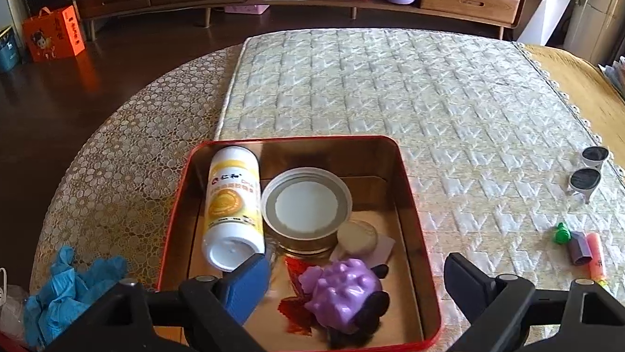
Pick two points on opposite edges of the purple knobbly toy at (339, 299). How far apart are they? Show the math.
Real span ~ 5.5 cm
Edge pixels: (304, 306), (385, 292)
Span in pixels = sqrt((385 - 304)**2 + (306 - 292)**2) = 82 px
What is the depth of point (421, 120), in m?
0.422
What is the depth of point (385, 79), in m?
0.480
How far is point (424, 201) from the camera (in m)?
0.337
